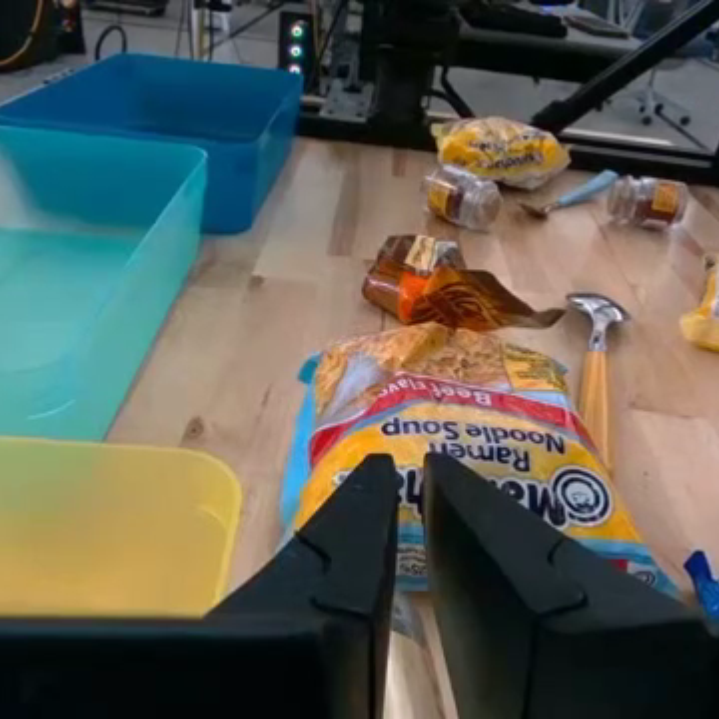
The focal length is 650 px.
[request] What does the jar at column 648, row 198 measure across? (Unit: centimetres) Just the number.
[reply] 4.2
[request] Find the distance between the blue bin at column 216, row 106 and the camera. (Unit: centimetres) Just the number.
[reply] 65.1
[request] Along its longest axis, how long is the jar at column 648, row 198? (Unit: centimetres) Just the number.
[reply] 6.0
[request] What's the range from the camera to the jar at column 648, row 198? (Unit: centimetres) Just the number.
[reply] 55.1
